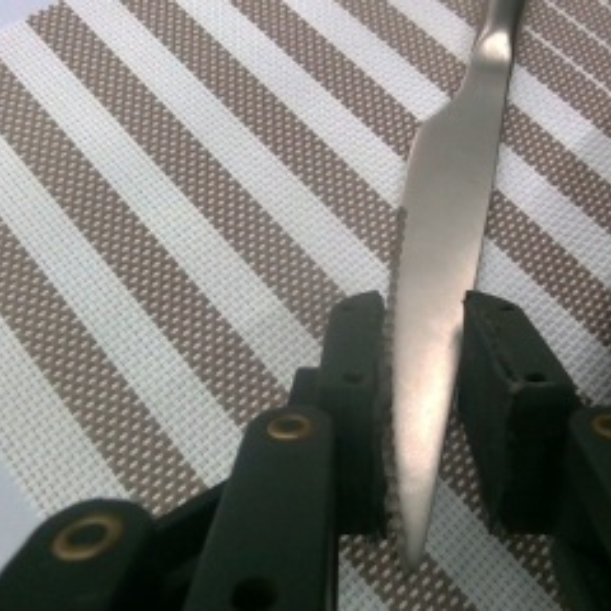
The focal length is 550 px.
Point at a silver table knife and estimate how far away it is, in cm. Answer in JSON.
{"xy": [456, 141], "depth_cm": 13.4}
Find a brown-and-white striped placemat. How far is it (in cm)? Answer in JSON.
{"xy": [115, 184], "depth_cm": 12.6}
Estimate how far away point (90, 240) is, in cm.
12.1
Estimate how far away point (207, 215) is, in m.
0.125
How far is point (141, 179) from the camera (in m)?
0.127
